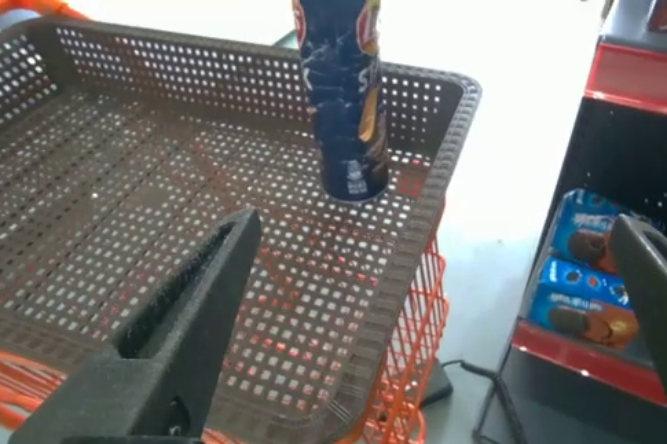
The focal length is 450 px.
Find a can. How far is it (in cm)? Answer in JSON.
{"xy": [336, 22], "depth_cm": 28.3}
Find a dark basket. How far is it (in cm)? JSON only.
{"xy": [134, 128], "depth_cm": 50.6}
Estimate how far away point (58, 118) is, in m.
0.518
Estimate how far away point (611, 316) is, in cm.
54.7
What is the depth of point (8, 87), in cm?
51.0
